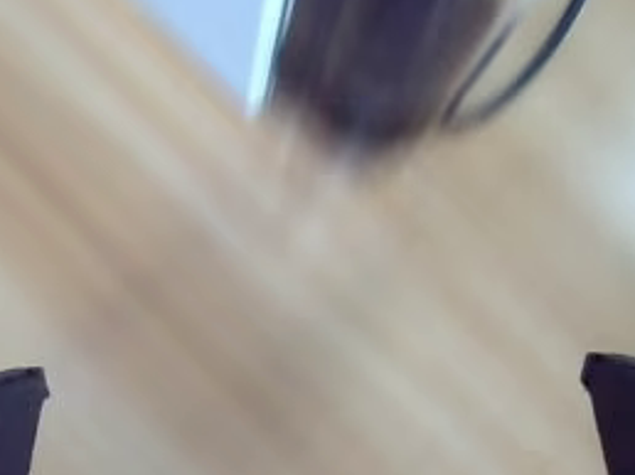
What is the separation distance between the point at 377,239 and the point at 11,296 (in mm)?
170

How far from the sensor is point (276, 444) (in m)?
0.319

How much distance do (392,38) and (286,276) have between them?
118 mm

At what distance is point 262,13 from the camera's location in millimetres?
299

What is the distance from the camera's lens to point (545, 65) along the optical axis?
41.0 centimetres

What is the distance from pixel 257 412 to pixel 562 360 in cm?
15.5

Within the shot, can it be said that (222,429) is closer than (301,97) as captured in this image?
Yes

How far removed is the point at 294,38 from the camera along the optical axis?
31.4cm

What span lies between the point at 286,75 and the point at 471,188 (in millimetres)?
109

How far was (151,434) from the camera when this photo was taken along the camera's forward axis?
30.9 cm

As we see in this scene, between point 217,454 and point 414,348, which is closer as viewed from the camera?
point 217,454

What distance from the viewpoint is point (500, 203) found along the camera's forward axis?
38.2 centimetres

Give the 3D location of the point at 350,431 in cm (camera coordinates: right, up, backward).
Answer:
(1.6, -8.8, -32.7)

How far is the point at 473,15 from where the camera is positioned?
0.853 ft

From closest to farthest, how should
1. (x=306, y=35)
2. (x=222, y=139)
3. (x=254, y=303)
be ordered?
(x=306, y=35) → (x=254, y=303) → (x=222, y=139)

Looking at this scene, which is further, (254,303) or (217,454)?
(254,303)

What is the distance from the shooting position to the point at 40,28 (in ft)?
1.188

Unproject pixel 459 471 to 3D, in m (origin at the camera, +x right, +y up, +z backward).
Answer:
(0.067, -0.108, -0.331)

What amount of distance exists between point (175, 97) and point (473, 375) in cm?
19.3

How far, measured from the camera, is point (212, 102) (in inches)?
14.45

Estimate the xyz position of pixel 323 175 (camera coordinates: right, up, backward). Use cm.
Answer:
(0.3, 2.8, -36.7)

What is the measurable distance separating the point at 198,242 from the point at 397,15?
135 mm

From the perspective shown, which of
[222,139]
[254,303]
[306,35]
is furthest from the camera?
[222,139]
